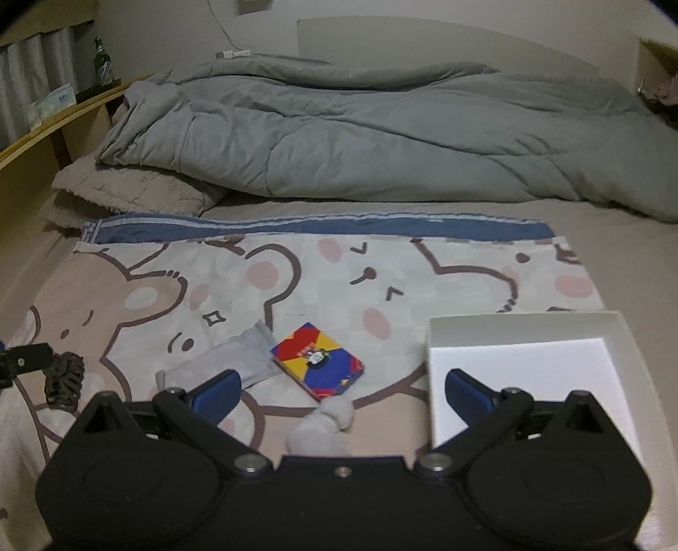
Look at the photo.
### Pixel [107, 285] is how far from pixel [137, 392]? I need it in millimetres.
As the crow flies, pixel [137, 392] to pixel [107, 285] is 246 millimetres.

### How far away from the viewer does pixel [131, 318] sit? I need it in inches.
Relative to the camera, pixel [131, 318] sits at a depth of 15.7 inches.

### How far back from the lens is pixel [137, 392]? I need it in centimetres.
Pixel [137, 392] is at a depth of 31.3 centimetres.

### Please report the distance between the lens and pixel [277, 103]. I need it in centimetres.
The depth of pixel [277, 103] is 63.1 centimetres.

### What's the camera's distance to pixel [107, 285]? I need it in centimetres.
In camera coordinates, pixel [107, 285] has a depth of 43.8 centimetres.

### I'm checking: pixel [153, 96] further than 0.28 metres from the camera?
Yes.

